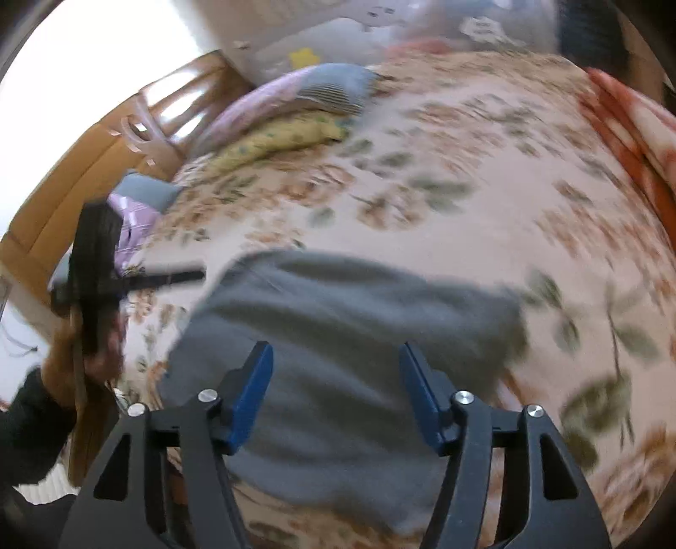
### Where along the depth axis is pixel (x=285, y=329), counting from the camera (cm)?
about 20.9 cm

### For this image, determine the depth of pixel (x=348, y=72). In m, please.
about 0.537 m

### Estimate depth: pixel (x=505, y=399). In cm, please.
about 15.2 cm

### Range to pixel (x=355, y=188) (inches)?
about 15.7 in

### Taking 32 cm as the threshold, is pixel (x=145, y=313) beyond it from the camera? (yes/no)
yes

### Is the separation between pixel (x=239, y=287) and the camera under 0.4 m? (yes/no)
yes

